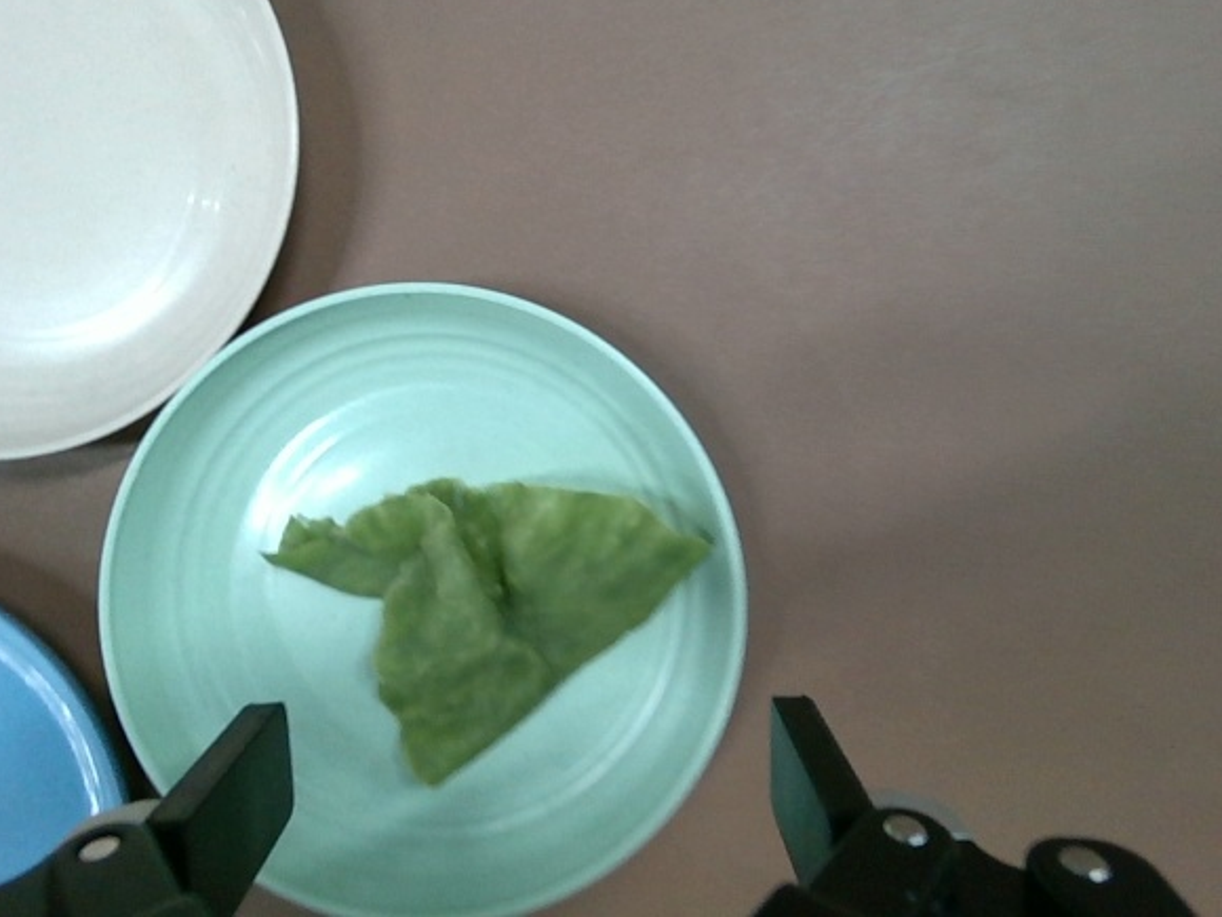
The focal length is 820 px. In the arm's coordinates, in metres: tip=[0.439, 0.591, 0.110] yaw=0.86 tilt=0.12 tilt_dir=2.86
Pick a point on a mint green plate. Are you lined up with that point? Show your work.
Mint green plate: pixel (367, 391)
Where the gripper would land: (562, 609)
Error right in the image ≈ -0.063 m
Error up in the image ≈ 0.067 m
Image right, in the arm's axes = (cos(yaw), sin(yaw)) = (cos(0.86), sin(0.86)) = (0.652, 0.758)
Image up, in the arm's axes = (-sin(yaw), cos(yaw)) = (-0.758, 0.652)
Move = error right × image right + error up × image up = -0.063 × (0.652, 0.758) + 0.067 × (-0.758, 0.652) = (-0.092, -0.004) m
Goal = tip + move = (0.439, 0.591) + (-0.092, -0.004) = (0.347, 0.587) m
Length of the move = √((-0.092)² + (-0.004)²) = 0.092 m
Lined up (within 0.02 m)? 0.092 ≥ 0.02, so no
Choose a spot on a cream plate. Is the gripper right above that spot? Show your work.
Cream plate: pixel (102, 93)
Where the gripper would land: (562, 609)
Error right in the image ≈ -0.150 m
Error up in the image ≈ 0.165 m
Image right, in the arm's axes = (cos(yaw), sin(yaw)) = (cos(0.86), sin(0.86)) = (0.652, 0.758)
Image up, in the arm's axes = (-sin(yaw), cos(yaw)) = (-0.758, 0.652)
Move = error right × image right + error up × image up = -0.150 × (0.652, 0.758) + 0.165 × (-0.758, 0.652) = (-0.223, -0.006) m
Goal = tip + move = (0.439, 0.591) + (-0.223, -0.006) = (0.216, 0.585) m
Length of the move = √((-0.223)² + (-0.006)²) = 0.223 m
Lined up (within 0.02 m)? 0.223 ≥ 0.02, so no
